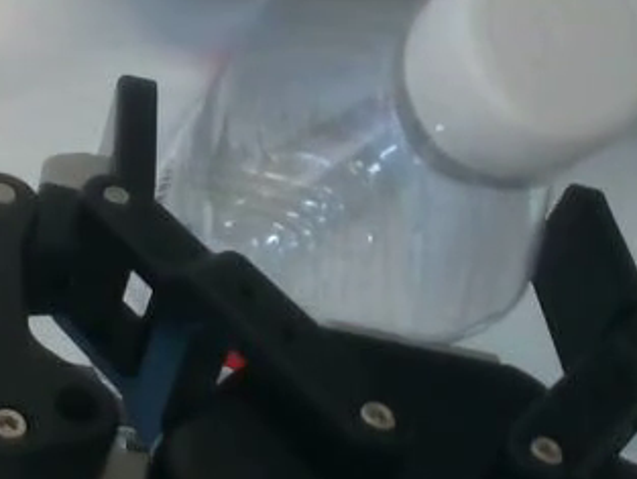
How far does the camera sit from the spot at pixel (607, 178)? 322 mm
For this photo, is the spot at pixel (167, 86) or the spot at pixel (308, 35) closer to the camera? the spot at pixel (308, 35)
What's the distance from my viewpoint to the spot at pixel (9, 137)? 321 mm
